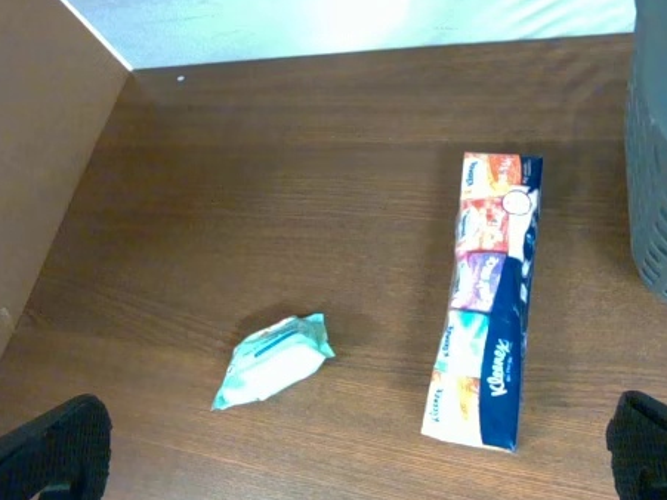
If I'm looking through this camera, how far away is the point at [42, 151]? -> 68.0 cm
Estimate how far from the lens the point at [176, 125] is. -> 71.5 cm
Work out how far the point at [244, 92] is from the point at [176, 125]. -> 11.1 cm
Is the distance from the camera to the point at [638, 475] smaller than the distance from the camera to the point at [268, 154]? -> Yes
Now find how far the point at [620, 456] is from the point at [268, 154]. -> 58.6 cm
